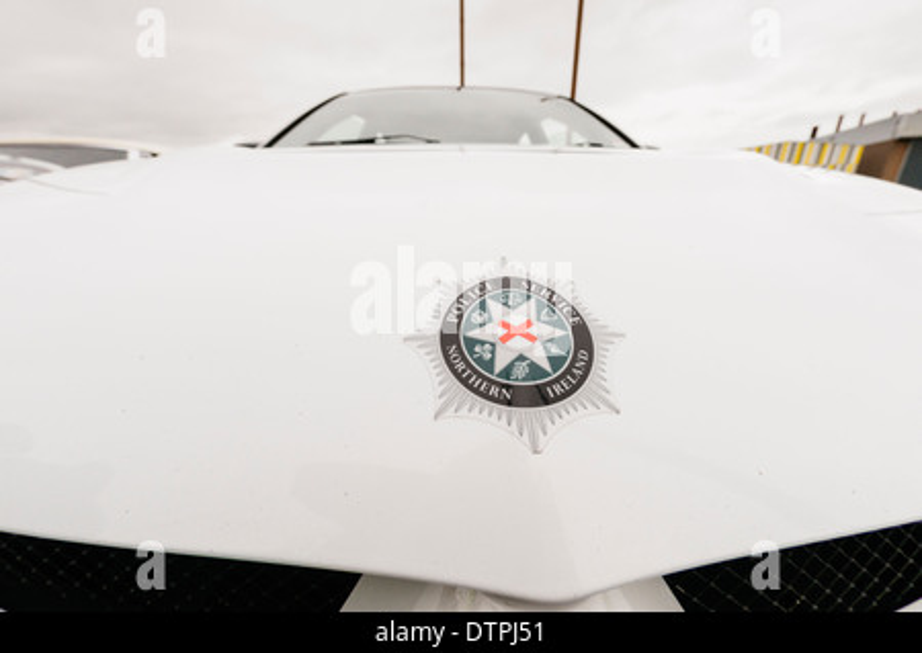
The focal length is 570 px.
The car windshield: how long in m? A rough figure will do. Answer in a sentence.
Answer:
The object referred to as the car windshield is roughly 1.3 m long.
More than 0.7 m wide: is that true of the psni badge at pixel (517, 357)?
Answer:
nope
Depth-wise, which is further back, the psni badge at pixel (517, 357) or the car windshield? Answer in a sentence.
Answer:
Of the two, the psni badge at pixel (517, 357) and the car windshield, the farther is the car windshield.
